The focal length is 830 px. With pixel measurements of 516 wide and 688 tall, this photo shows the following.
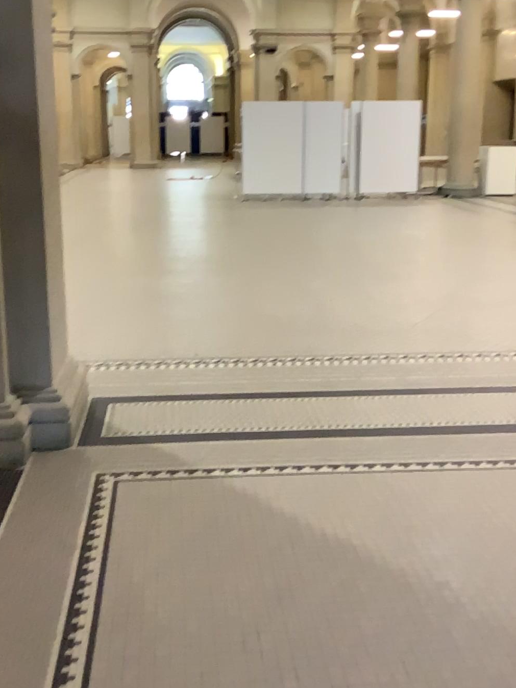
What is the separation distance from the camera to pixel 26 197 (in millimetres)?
3718

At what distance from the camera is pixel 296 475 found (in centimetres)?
368

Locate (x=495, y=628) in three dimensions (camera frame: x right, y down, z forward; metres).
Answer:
(0.72, 0.86, 2.59)

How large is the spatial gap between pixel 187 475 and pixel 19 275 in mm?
1204

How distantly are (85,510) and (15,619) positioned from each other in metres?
0.75

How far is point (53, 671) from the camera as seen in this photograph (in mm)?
2367

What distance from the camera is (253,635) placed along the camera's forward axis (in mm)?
2533

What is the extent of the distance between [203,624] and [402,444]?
1.72m

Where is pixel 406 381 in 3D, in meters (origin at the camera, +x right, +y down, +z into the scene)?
(0.86, 0.22, 4.88)

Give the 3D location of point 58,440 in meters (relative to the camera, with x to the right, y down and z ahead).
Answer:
(-0.94, 0.45, 3.94)

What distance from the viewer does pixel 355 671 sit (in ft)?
7.81

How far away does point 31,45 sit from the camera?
3.56 meters

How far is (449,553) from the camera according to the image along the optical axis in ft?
9.95

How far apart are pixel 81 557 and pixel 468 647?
133 cm

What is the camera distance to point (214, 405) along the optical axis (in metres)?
4.50

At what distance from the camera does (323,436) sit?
413cm
